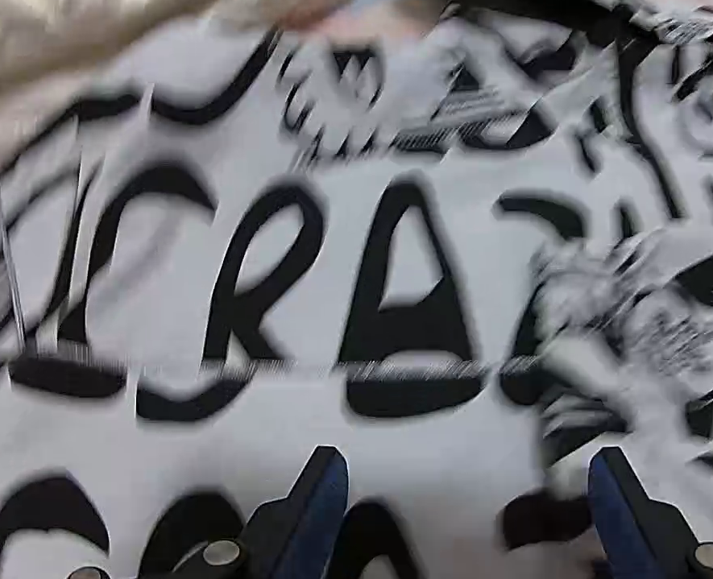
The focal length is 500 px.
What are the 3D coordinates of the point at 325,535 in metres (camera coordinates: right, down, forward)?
(-0.009, 0.051, 0.096)

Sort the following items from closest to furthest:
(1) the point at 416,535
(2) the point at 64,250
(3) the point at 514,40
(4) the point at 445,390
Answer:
1. (1) the point at 416,535
2. (4) the point at 445,390
3. (2) the point at 64,250
4. (3) the point at 514,40

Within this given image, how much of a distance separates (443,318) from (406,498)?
61 millimetres

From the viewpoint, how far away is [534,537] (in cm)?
11.5

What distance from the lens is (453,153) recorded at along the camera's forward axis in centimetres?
20.7

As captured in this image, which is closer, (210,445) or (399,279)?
(210,445)

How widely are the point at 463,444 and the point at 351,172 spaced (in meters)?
0.12

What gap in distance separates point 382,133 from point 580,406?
14.0 cm

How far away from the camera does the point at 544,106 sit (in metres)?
0.23

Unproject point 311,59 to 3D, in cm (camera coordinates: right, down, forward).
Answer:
(-2.6, -11.0, 22.1)

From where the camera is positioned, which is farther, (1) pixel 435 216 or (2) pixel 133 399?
(1) pixel 435 216

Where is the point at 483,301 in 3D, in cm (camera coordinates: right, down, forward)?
(4.3, 0.4, 16.4)

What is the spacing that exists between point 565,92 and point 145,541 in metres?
0.27

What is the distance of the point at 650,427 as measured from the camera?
0.13 meters

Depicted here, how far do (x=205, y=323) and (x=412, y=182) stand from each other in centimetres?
9.6

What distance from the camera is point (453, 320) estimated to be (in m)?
0.16

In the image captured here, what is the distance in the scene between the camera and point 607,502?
9.0 centimetres

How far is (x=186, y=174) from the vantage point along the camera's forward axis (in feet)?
0.63

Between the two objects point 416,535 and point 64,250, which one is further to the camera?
point 64,250

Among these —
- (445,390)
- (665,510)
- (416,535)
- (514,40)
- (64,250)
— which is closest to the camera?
(665,510)

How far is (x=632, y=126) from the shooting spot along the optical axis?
0.741ft

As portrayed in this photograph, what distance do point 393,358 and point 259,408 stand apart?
0.04m

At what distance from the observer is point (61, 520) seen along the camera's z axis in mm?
122
